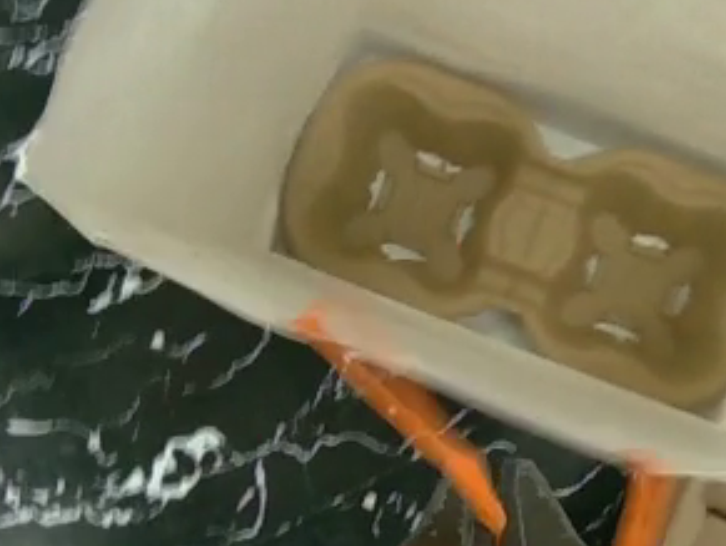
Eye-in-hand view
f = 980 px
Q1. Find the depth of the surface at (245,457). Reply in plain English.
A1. In camera coordinates, the surface at (245,457) has a depth of 50.8 centimeters.

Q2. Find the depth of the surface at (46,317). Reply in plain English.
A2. In camera coordinates, the surface at (46,317) has a depth of 49.9 centimeters.

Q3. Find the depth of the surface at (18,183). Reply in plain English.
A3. In camera coordinates, the surface at (18,183) has a depth of 50.9 centimeters.

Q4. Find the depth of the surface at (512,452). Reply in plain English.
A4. In camera coordinates, the surface at (512,452) has a depth of 54.4 centimeters.

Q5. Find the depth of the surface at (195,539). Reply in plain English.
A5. In camera coordinates, the surface at (195,539) has a depth of 49.3 centimeters.

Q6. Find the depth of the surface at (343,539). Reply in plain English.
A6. In camera coordinates, the surface at (343,539) has a depth of 51.1 centimeters.

